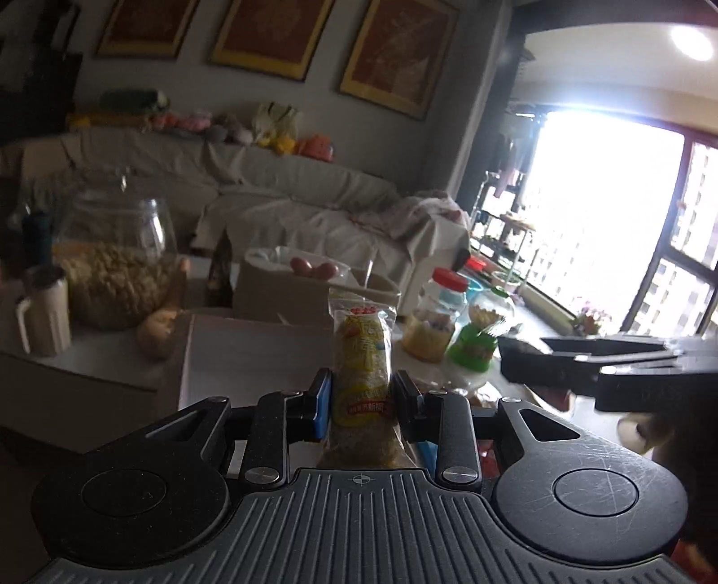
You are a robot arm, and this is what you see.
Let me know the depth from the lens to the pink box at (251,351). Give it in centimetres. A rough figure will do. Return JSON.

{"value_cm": 37}

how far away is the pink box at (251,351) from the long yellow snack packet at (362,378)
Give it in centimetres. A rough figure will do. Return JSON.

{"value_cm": 27}

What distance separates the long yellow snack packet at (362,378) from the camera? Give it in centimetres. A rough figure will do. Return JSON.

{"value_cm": 13}

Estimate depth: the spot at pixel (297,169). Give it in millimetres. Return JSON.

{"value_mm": 1947}

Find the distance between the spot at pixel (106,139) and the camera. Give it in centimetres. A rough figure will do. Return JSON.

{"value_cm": 145}

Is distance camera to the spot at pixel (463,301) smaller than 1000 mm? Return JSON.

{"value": true}

